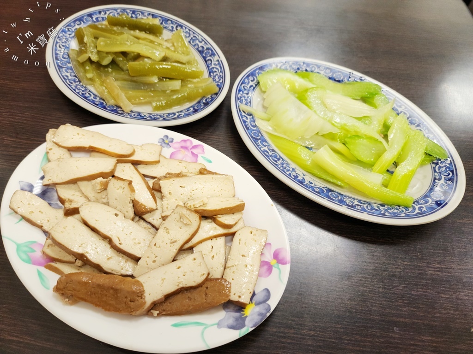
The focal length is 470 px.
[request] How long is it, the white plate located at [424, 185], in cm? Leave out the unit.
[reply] 23.4
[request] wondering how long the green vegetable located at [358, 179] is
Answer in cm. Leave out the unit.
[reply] 9.8
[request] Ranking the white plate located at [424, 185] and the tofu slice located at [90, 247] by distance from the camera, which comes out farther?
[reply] white plate
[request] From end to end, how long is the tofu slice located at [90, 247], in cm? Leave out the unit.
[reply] 6.3
